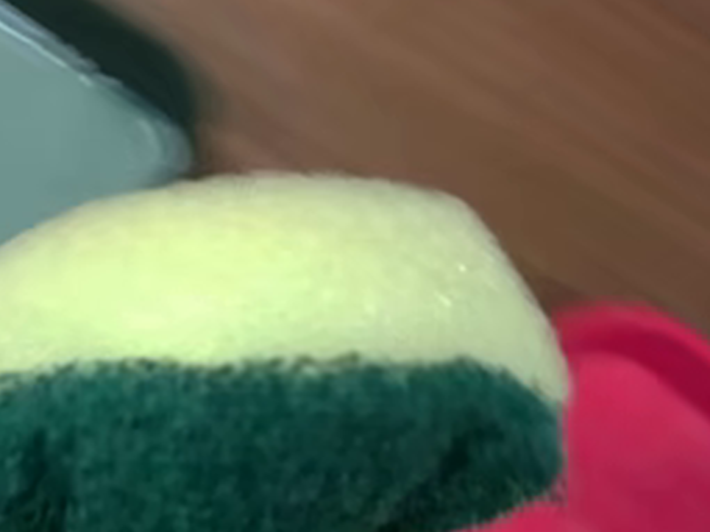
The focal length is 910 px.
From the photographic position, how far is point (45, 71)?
0.296 m

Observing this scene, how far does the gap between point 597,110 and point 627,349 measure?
3.69 inches

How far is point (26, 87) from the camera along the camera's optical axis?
0.292 m

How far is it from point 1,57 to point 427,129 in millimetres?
153

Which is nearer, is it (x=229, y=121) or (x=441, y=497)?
(x=441, y=497)

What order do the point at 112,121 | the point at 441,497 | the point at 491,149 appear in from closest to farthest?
the point at 441,497 < the point at 112,121 < the point at 491,149

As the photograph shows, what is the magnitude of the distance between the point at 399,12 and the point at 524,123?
0.205ft

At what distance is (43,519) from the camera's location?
6.6cm

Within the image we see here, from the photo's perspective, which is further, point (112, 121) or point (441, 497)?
point (112, 121)

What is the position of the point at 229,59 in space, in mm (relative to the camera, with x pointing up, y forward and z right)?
(74, 321, -46)

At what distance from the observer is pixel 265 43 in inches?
12.87

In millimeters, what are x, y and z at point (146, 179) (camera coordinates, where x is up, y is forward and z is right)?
(29, 296, -70)

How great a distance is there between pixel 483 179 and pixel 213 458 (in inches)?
11.19

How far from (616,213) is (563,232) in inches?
0.92

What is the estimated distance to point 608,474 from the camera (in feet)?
1.052

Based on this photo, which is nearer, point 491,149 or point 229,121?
point 229,121

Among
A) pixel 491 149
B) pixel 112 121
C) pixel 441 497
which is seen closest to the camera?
pixel 441 497

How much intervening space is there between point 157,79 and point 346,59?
0.071 m

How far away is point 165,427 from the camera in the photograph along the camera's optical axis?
0.207ft

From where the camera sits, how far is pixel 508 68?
13.91 inches

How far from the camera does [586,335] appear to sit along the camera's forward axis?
12.60 inches

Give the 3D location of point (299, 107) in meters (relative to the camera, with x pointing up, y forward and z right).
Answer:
(0.057, 0.325, -0.021)

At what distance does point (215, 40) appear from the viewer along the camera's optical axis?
322mm
